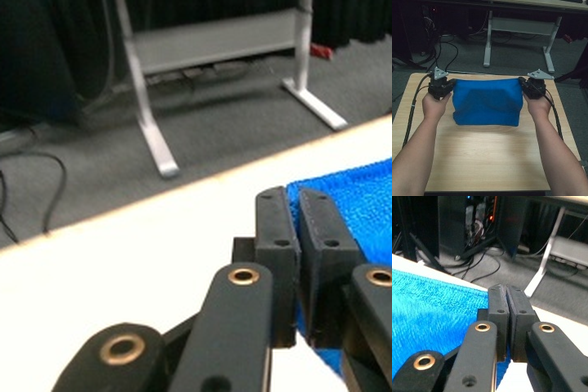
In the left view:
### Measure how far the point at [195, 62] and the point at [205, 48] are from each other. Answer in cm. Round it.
Somewhere around 7 centimeters.

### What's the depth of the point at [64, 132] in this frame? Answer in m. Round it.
1.69 meters from the camera.

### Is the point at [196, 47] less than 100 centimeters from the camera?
nope

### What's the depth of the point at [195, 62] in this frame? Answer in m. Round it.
Roughly 1.53 meters.

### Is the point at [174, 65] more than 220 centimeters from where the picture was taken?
nope

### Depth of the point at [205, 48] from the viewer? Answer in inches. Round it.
59 inches.

